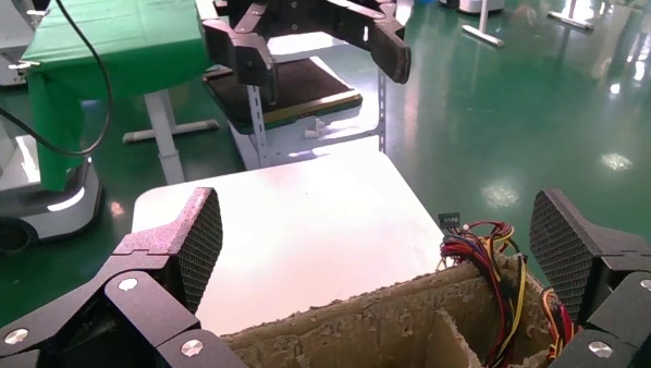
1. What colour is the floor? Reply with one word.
Green
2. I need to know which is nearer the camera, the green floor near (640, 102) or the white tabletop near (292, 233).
the white tabletop
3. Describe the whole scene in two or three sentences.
A robot gripper with dark, textured fingers is held over a workspace with a pale tabletop and a rough-edged brown container with wires at it. Behind it are another dark gripper, a metal-framed stand and a table draped in cloth. The shiny floor reflects the lights overhead.
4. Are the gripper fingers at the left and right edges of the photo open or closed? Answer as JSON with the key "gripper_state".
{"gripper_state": "open"}
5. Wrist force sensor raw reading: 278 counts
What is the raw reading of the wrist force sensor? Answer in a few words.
278 counts
